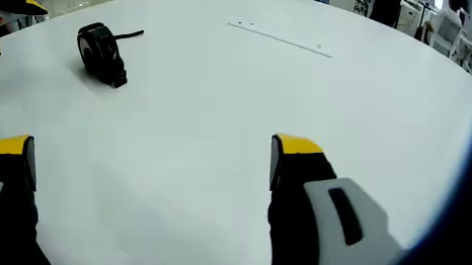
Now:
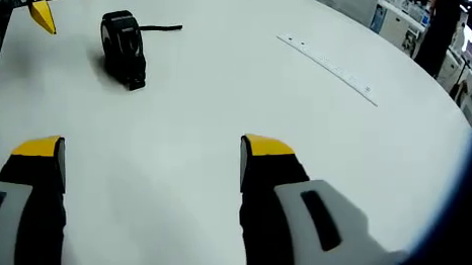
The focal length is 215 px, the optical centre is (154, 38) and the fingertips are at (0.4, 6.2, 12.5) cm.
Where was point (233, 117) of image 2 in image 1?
[211, 102]
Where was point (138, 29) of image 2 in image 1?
[112, 36]
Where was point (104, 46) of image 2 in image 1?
[83, 56]
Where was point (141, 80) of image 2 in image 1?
[124, 77]
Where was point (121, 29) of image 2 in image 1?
[99, 37]
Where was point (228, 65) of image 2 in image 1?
[192, 53]
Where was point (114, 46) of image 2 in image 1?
[95, 52]
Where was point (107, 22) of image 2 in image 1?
[85, 34]
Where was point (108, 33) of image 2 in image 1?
[88, 43]
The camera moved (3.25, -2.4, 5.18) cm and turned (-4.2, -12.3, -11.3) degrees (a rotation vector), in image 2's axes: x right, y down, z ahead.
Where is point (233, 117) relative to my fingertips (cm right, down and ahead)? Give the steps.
Match in image 1: (211, 102)
Lens distortion: too large to triangulate
Depth by eye ≈ 25.1 cm
Right of the camera ≈ 10.2 cm
Down from the camera ≈ 10.3 cm
From the fingertips = (right, down, depth) - fingertips = (10.2, 10.3, 25.1) - (0.4, 6.2, 12.5) = (9.8, 4.1, 12.6) cm
Between the fingers? no
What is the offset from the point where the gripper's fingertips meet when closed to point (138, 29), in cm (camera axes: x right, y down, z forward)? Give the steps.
Match in image 1: (112, 36)
Lens distortion: small
Without the rotation = (112, 36) rotated by (4.2, 12.3, 11.3) degrees = (161, 17)
Disparity in x = 161 - 138 = 23 px
Pixels from centre = 161 - 154 = 7 px
Depth = (focal length · move right - pixels from centre · move ahead) / disparity = (215 · 3.25 - 7 · 5.18) / 23 = (698.75 - 36.26) / 23 = 662.49 / 23 = 28.8 cm
Right of the camera = (x - centre x) · depth / focal length = (138 - 154) · 28.8 / 215 = -2.1 cm
Down from the camera = (y - centre y) · depth / focal length = (29 - 38) · 28.8 / 215 = -1.2 cm
From the fingertips = (right, down, depth) - fingertips = (-2.1, -1.2, 28.8) - (0.4, 6.2, 12.5) = (-2.5, -7.4, 16.3) cm
Between the fingers? no
